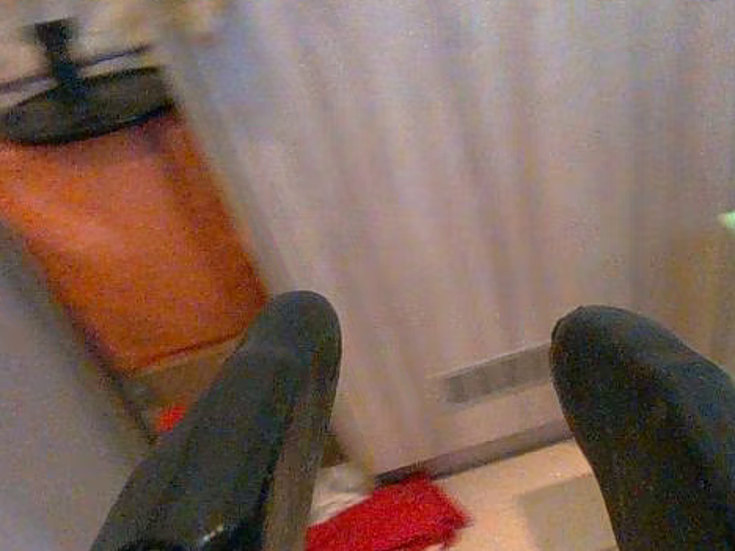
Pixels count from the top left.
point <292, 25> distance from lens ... 553 mm
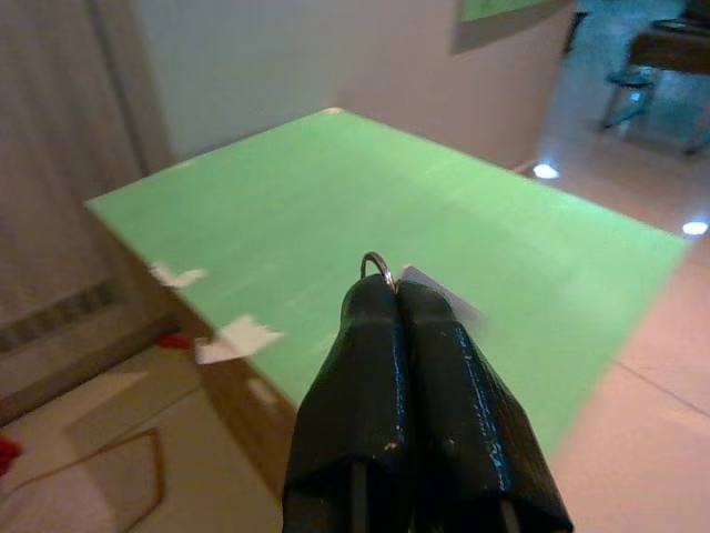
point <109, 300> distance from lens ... 867 mm
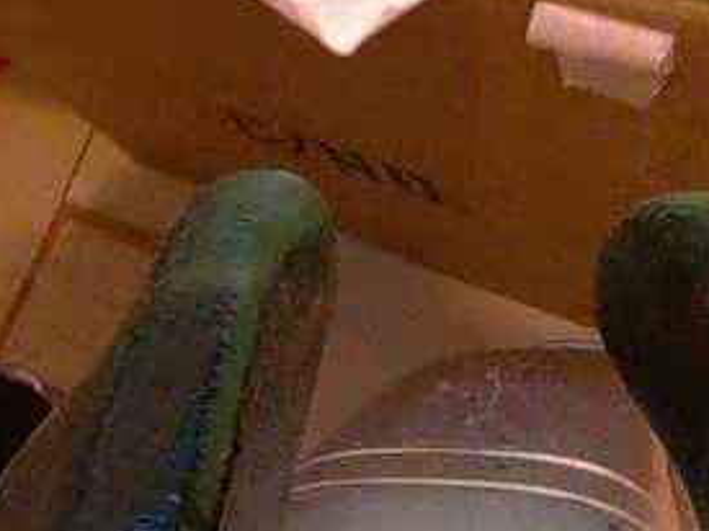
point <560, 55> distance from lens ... 247 mm
